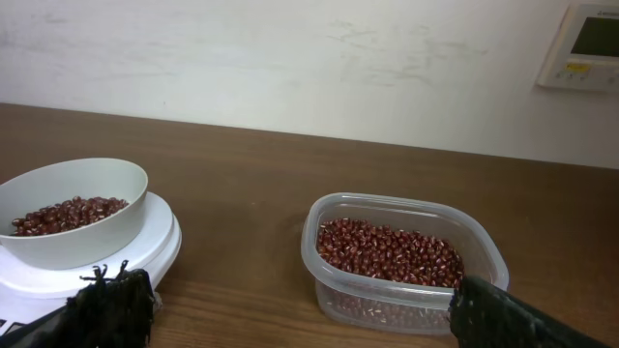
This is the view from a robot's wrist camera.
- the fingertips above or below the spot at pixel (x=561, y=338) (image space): Above.
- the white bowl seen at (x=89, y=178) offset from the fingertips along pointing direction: 21 cm.
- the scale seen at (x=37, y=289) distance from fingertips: 26 cm.
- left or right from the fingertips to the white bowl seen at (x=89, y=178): Left.
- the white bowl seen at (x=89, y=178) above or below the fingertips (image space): Above.
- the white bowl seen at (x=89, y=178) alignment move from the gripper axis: Left by 22 cm, down by 6 cm.
